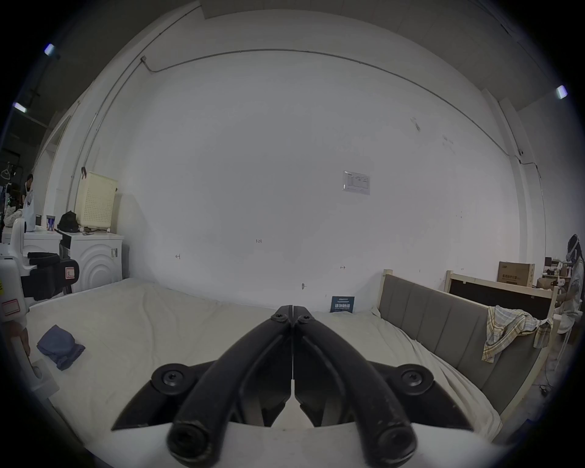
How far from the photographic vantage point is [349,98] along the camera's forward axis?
124.8 centimetres

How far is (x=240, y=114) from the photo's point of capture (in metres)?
1.210

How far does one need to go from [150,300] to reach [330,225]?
1.301 m

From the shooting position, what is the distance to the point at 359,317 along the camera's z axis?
3.385ft

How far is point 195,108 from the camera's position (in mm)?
1199

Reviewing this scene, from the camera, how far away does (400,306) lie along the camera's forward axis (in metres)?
0.840

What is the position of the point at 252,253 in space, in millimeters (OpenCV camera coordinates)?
(-277, 136, 1177)

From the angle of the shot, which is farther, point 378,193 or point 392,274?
point 378,193

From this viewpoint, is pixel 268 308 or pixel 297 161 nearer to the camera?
pixel 268 308

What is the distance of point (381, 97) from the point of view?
1.264 meters

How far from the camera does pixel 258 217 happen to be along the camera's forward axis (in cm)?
118.9

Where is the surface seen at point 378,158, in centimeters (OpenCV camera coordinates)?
(71.5, -62.7, 123.9)

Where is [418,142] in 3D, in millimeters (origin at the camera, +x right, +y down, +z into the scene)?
(1253, -911, 1264)

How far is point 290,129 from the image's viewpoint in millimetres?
1219

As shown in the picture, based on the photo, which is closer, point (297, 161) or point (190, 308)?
point (190, 308)

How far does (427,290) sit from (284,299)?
90.6 cm

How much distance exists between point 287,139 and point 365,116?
30.45 inches

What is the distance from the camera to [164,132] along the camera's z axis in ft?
3.884

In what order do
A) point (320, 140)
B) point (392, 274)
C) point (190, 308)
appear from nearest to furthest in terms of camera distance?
point (190, 308) → point (392, 274) → point (320, 140)

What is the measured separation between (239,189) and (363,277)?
112.4 centimetres

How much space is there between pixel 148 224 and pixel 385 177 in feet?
6.664

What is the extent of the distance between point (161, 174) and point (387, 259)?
201.2cm

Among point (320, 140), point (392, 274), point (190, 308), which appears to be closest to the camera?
point (190, 308)
